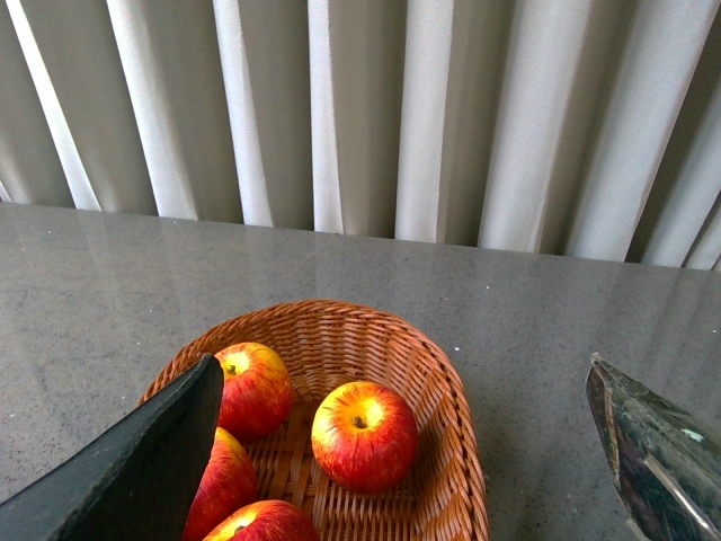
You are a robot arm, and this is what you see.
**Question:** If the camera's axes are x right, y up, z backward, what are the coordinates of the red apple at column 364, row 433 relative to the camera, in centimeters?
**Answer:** (0.3, -9.9, -28.4)

